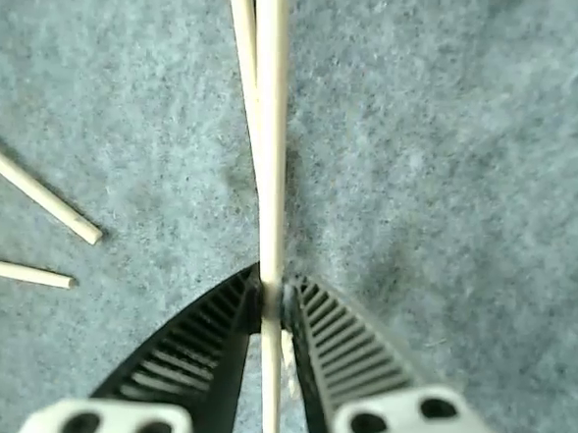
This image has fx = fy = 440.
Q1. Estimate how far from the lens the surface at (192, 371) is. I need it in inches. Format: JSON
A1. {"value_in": 3.5}

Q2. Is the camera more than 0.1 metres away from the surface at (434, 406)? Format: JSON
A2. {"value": false}

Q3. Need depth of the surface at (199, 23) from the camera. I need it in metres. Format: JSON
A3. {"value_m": 0.133}

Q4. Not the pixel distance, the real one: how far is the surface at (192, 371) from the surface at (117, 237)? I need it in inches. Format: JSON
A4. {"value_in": 3.9}

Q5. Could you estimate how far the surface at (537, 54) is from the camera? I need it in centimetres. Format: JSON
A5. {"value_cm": 11.1}

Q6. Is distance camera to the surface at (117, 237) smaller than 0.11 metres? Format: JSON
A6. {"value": false}

